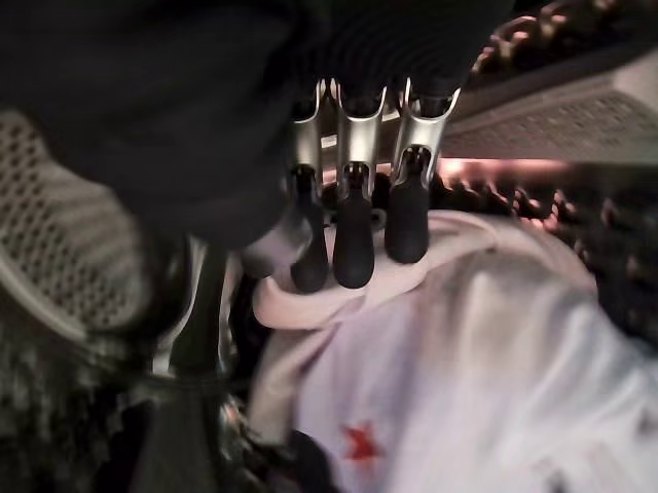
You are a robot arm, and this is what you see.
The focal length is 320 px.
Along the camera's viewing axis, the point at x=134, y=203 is 2.5 inches out.
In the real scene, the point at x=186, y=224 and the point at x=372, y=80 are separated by 2.1 inches, point to point.
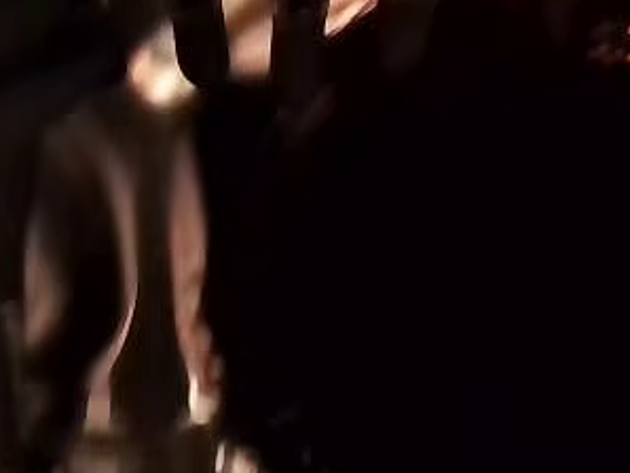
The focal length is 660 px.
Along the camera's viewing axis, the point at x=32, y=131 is 2.9 inches out.
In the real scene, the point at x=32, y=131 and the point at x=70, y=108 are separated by 0.2 inches, point to point.
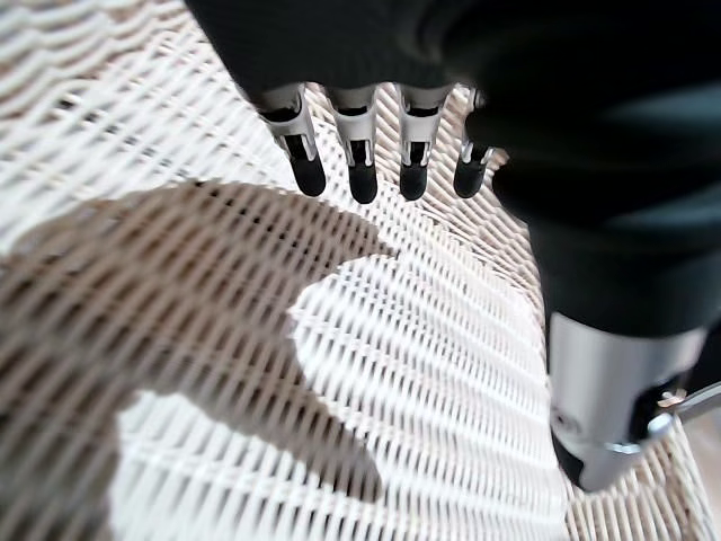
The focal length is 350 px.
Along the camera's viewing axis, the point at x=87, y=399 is 3.3 inches out.
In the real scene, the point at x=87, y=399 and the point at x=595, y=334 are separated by 4.3 inches, point to point.
